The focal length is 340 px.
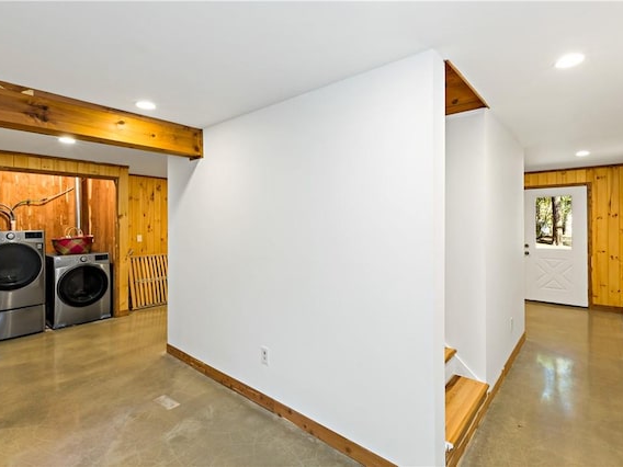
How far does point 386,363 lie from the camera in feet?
6.26

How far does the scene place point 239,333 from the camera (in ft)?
9.24

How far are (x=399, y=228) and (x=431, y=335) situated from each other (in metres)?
0.57

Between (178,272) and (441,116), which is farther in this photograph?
(178,272)

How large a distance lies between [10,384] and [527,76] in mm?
4566

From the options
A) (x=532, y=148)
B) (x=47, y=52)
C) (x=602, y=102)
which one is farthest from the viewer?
(x=532, y=148)

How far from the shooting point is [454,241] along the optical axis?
273 centimetres

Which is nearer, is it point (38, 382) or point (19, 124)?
point (19, 124)

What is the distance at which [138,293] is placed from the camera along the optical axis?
5576mm

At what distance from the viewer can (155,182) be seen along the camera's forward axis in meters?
6.04

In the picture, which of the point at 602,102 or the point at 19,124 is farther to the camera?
the point at 602,102

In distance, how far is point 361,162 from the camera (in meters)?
2.00

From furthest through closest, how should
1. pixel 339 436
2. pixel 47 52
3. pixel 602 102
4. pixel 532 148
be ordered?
pixel 532 148
pixel 602 102
pixel 339 436
pixel 47 52

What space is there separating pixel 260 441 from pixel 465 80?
2600 millimetres

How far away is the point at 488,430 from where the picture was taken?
232 centimetres

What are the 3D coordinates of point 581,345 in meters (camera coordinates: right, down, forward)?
(3.00, 1.25, 3.89)

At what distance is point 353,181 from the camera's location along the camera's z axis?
2.04 m

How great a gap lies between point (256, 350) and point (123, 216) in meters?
3.55

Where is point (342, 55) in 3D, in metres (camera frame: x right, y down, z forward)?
(0.16, -0.92, 1.77)

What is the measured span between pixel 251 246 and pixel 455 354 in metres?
1.83

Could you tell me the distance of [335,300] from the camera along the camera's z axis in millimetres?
2140

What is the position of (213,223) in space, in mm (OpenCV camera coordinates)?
(-889, -94, 3061)

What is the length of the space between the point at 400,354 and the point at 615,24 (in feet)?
5.94
